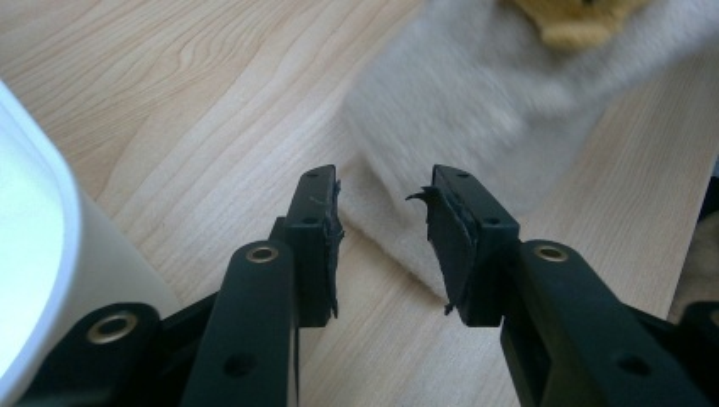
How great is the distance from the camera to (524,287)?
2.79 inches

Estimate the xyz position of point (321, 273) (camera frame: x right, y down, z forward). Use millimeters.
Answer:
(-9, 16, 82)

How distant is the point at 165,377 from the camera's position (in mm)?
61

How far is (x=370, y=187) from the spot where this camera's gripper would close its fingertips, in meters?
0.076

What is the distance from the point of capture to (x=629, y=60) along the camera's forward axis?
10.8 centimetres

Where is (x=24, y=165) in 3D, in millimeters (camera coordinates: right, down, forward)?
(-151, -17, 165)

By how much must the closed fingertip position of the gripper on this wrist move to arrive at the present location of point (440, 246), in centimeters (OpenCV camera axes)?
(1.7, 1.6, -0.7)

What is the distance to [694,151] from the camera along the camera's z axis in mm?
227

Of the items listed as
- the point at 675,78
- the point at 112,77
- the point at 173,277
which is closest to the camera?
the point at 173,277

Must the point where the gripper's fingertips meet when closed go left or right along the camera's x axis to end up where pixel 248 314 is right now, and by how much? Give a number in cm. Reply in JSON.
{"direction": "left", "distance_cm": 2.3}

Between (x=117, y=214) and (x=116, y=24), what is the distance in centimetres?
12.6

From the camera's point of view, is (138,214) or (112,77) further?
(112,77)

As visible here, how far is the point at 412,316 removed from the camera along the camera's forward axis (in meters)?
0.158

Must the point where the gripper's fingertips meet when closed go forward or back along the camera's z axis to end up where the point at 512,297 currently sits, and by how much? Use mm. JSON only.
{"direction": "back", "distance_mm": 29}

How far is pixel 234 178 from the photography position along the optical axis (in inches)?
6.98

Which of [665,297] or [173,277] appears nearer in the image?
[173,277]

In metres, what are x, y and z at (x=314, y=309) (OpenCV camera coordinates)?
(-0.010, 0.024, 0.084)

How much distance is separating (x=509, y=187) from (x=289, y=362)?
165mm

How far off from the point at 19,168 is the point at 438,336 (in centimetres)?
20.0

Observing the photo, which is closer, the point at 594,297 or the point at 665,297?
the point at 594,297

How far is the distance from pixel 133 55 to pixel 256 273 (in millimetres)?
198

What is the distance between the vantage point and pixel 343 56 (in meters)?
0.224

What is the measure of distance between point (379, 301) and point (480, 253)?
8.7cm

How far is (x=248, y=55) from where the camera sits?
215 mm

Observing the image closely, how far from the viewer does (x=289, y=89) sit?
0.207 meters

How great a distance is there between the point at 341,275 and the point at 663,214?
182 millimetres

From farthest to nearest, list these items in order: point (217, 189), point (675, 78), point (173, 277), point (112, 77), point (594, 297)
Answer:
1. point (675, 78)
2. point (112, 77)
3. point (217, 189)
4. point (173, 277)
5. point (594, 297)
